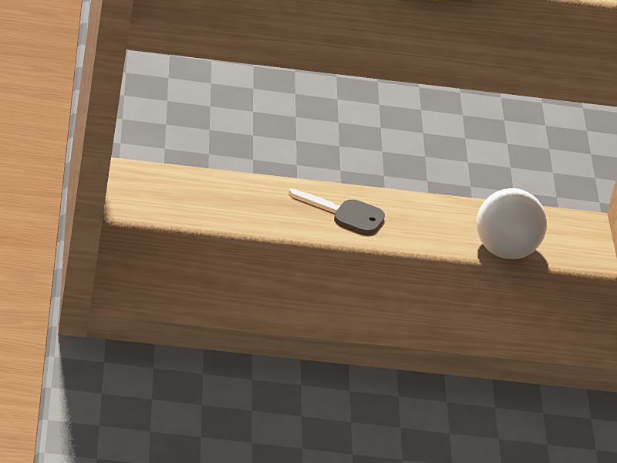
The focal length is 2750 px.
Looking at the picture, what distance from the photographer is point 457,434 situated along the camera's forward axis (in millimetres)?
1485

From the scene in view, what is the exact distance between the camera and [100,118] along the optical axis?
142.1cm

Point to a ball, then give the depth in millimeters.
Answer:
(511, 224), 1574 millimeters

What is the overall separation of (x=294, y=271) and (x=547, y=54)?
216 millimetres

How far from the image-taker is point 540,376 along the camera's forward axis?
5.020 ft

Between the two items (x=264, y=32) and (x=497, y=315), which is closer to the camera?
(x=264, y=32)

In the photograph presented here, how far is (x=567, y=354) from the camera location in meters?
1.534

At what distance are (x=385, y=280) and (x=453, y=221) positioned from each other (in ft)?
0.262

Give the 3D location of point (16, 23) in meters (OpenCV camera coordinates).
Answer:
(-0.346, -0.246, 3.259)

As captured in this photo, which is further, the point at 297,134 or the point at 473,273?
the point at 297,134

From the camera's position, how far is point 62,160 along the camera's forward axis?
3.040 meters

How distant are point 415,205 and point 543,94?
0.734 feet

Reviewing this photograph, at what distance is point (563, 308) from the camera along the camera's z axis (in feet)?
5.150

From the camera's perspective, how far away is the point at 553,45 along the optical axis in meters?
1.439

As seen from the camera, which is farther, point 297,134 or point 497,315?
point 297,134

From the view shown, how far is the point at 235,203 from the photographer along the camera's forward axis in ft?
5.262

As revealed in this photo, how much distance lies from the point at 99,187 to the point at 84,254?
0.044 meters

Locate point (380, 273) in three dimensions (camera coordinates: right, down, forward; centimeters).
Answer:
(4.1, 2.4, 156.9)
